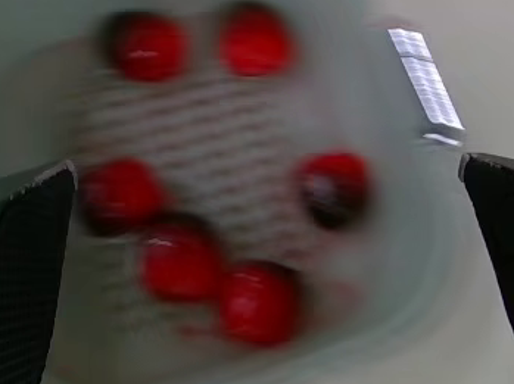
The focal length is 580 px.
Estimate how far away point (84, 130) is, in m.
0.225
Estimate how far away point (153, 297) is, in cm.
20.6
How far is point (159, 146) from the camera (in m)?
0.228
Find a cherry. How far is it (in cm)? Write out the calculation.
Pixel: (259, 297)
Edge pixels: (257, 345), (266, 262)
Apparent size = √((266 − 257)² + (345 − 262)²) = 83 px
True size ≈ 2.9 cm
Depth = focal length × true size / apparent size = 580 × 2.9 / 83 = 20.3 cm
